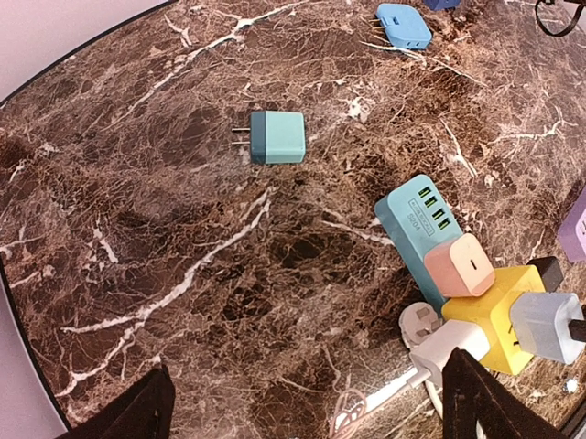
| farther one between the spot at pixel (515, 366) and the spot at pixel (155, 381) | spot at pixel (515, 366) |
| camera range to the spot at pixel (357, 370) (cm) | 24 |
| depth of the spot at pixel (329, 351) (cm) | 24 |
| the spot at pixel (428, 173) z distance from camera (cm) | 28 |
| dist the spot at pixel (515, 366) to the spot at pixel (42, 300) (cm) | 40 |
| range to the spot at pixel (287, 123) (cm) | 25 |
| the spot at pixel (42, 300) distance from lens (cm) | 23 |
